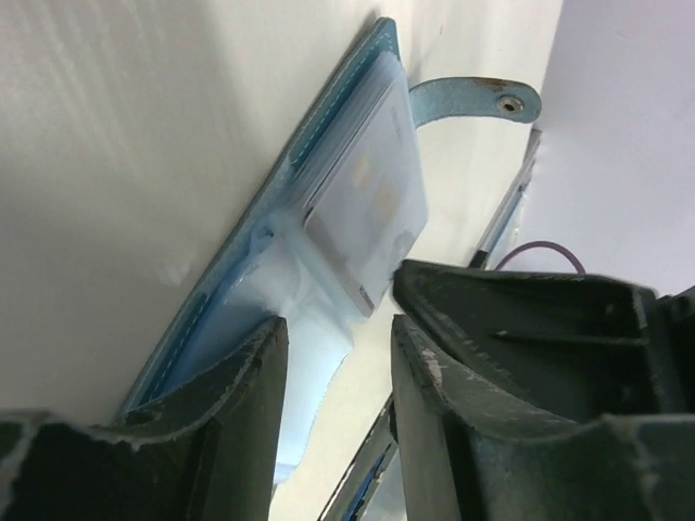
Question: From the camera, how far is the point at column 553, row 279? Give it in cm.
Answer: ~16.4 centimeters

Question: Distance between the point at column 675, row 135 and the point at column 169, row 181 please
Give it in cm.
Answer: ~57.6 centimeters

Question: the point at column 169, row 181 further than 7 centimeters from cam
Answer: yep

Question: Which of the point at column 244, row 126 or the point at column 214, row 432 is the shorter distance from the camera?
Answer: the point at column 214, row 432

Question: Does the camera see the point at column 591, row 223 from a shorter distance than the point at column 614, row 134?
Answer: nope

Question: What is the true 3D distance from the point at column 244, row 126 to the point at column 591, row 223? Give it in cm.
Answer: ~63.2 centimeters

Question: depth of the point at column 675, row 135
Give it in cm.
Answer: ~50.4 centimeters

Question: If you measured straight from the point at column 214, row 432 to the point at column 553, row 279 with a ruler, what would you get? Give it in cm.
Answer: ~13.5 centimeters

